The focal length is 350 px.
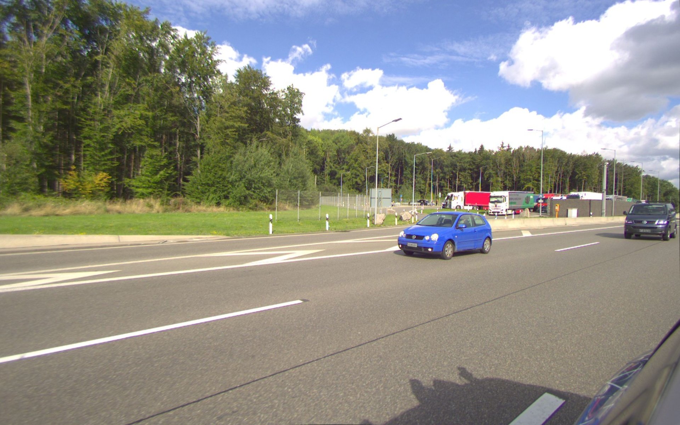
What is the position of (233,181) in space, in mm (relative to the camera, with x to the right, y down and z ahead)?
(-10923, -2797, 37570)

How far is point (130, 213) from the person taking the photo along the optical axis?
2739cm

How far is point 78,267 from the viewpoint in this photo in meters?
8.66

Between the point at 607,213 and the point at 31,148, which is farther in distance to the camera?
the point at 607,213

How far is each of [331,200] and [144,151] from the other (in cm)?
2183

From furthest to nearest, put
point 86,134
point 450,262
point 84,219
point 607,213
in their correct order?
1. point 607,213
2. point 86,134
3. point 84,219
4. point 450,262

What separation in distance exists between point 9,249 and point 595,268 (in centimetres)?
1733

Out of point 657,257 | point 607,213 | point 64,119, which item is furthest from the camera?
point 607,213

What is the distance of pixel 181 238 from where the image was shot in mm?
15928

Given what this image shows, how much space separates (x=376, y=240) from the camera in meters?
16.5

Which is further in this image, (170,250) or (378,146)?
(378,146)

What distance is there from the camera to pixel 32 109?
3306 cm

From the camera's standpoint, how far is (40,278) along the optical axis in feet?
23.9

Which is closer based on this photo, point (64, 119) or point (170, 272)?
point (170, 272)

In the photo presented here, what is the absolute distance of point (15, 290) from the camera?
20.5ft

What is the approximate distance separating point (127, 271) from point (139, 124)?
1371 inches

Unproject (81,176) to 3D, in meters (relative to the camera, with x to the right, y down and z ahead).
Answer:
(-24.13, -2.88, 33.48)

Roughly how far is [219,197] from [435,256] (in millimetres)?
30021

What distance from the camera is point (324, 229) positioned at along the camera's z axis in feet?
74.6

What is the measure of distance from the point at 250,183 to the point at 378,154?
17.2m

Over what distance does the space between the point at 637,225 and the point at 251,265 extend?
21365 mm

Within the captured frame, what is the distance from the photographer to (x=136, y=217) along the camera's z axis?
2330 centimetres

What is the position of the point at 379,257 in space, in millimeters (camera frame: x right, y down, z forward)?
(1341, 1426, 10683)
